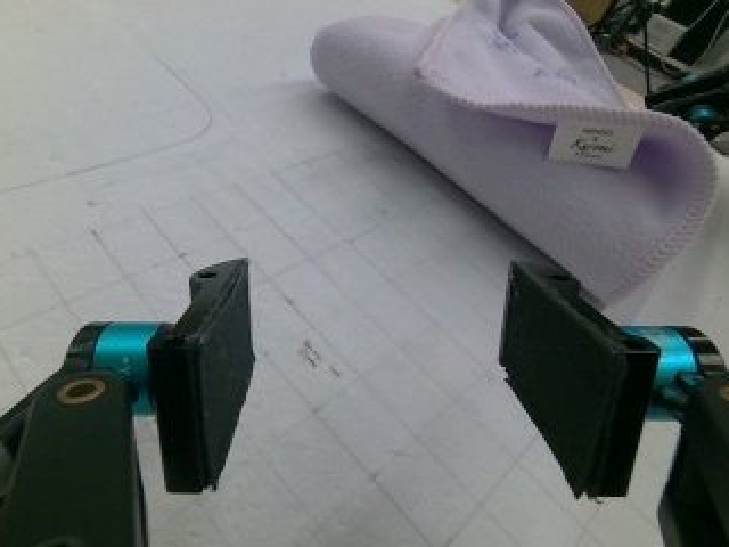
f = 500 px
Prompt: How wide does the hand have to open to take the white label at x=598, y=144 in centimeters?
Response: 1.6

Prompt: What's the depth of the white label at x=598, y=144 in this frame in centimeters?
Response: 18.2

